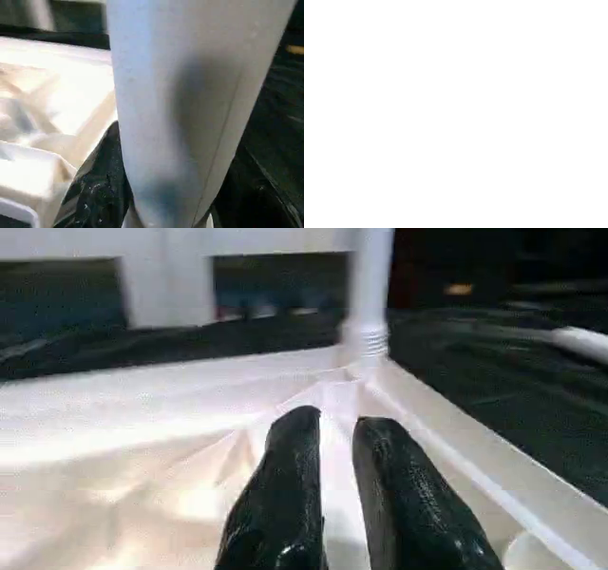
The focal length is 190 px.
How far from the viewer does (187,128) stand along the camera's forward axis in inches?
2.12

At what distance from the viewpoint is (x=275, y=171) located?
25.1 centimetres

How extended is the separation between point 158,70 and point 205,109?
0.054 ft

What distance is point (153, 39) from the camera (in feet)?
0.15

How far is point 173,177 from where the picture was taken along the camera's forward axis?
6.3 centimetres

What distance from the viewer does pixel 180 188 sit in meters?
0.07

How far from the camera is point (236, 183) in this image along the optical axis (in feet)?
0.22

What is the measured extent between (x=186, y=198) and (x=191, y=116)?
3.4 centimetres

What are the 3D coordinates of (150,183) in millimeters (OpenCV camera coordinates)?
(-1, 24, 66)

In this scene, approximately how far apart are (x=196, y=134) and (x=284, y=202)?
0.03 meters

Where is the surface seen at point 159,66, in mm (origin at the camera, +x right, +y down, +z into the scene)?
(2, -12, 47)

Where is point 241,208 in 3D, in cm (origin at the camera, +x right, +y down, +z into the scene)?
(3.1, 3.3, 6.6)

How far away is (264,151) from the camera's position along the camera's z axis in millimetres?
282

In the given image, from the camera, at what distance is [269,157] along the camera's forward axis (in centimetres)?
27.0

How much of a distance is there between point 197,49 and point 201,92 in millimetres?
11

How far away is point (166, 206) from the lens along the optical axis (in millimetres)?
70

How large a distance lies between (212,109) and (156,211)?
0.05 m

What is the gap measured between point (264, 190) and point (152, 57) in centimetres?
5.4
